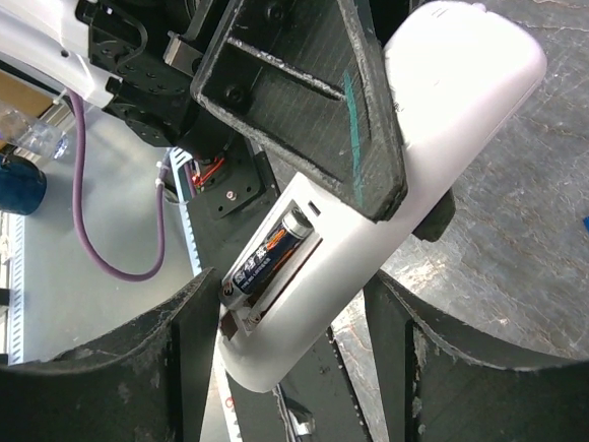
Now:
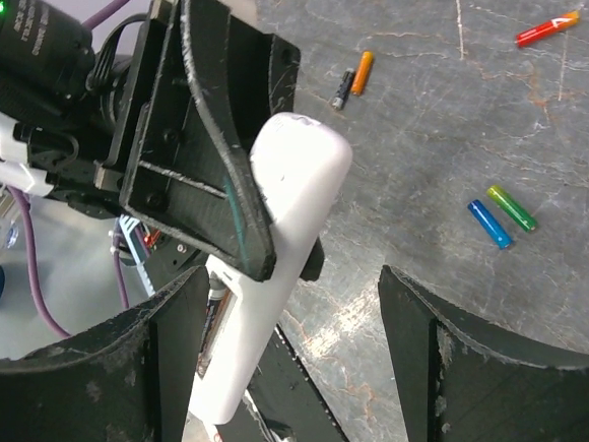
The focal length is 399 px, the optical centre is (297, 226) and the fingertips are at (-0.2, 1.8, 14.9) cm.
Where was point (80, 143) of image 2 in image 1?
[150, 34]
